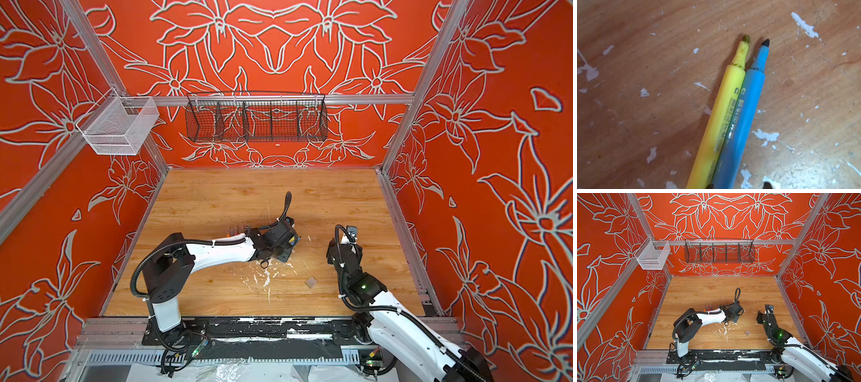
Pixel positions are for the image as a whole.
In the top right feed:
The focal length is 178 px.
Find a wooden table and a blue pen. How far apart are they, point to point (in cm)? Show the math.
Wooden table: at (587, 9), depth ~ 14.3 cm
Blue pen: at (741, 120), depth ~ 12.6 cm
Offset in the image plane ~ 14.8 cm
Depth offset = 14.3 - 12.6 = 1.7 cm
Total distance = sqrt(offset in the image plane**2 + depth offset**2) = sqrt(14.8**2 + 1.7**2) = 14.9 cm
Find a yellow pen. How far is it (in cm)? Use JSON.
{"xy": [718, 126], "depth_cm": 12.6}
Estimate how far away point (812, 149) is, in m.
0.139
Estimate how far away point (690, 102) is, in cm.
13.9
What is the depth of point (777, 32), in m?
0.147
